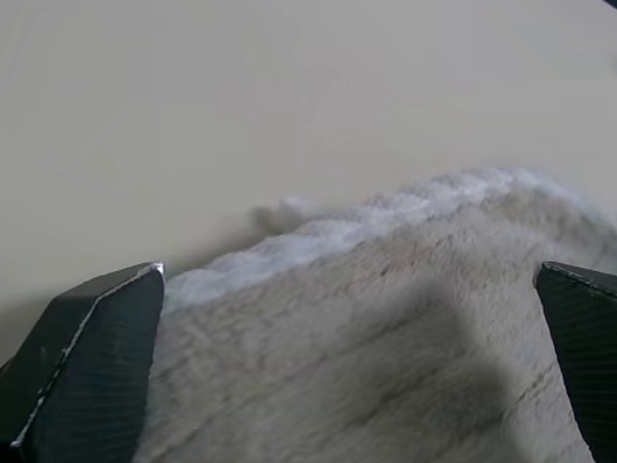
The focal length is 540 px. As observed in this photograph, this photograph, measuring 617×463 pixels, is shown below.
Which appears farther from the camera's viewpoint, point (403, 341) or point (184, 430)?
point (403, 341)

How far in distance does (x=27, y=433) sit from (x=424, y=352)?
75 millimetres

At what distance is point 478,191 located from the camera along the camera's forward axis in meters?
0.160

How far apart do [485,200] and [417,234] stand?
0.027 metres

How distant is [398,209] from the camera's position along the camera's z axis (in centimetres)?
14.3

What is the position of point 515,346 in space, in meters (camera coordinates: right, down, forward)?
(0.045, 0.025, 0.116)

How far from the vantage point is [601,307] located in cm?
8.0

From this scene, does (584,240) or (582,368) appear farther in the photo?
(584,240)

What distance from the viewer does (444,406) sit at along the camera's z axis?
101mm

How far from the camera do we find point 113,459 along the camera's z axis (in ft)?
0.229

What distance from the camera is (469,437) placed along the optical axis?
9.9 centimetres

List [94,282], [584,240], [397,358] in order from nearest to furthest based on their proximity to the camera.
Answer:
[94,282]
[397,358]
[584,240]

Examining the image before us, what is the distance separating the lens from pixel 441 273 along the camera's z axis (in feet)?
0.413

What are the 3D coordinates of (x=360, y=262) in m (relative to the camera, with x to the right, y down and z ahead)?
(0.012, 0.007, 0.122)

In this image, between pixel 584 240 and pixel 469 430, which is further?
pixel 584 240

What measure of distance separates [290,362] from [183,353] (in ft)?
0.062

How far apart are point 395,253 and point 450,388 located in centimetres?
3.6

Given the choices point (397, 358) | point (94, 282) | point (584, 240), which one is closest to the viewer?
point (94, 282)

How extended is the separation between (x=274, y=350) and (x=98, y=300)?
0.035 metres

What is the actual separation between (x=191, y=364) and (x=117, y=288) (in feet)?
0.066

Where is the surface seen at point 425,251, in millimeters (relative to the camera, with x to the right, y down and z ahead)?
(30, 5, 135)

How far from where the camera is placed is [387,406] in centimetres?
9.7

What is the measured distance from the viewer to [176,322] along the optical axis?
94mm
